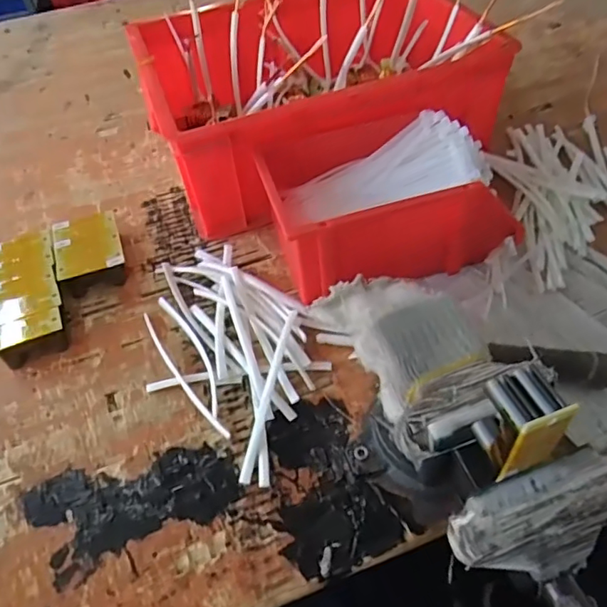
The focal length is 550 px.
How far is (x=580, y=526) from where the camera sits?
30.3cm

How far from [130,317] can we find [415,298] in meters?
0.316

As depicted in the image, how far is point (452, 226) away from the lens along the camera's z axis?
54.5 cm

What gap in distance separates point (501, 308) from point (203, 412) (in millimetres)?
311

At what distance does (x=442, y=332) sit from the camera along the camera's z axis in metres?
0.400

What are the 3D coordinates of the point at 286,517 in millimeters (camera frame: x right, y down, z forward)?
(-14, 170, 434)

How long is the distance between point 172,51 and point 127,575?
0.642 m

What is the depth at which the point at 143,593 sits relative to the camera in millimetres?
405

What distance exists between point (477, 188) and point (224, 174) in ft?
0.874

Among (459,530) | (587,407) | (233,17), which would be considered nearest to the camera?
(459,530)

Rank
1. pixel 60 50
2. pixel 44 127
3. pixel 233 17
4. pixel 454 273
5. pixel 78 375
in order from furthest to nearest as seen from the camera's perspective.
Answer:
pixel 60 50 → pixel 44 127 → pixel 233 17 → pixel 454 273 → pixel 78 375

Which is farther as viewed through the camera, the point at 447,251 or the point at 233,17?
the point at 233,17

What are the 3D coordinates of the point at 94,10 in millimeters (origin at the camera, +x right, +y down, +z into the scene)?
(-464, -650, 1212)

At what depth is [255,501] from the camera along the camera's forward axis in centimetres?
44.3

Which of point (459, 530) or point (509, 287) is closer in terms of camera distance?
point (459, 530)

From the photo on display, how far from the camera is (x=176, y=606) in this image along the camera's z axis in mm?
397

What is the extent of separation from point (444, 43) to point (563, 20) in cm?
50.6

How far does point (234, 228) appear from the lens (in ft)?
2.152

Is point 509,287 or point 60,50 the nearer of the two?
point 509,287

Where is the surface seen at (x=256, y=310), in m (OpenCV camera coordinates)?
(-0.049, 0.007, 0.568)

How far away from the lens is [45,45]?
1.088 metres

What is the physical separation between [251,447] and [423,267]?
0.265 m

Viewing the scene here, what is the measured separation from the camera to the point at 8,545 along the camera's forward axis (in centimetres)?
43.2
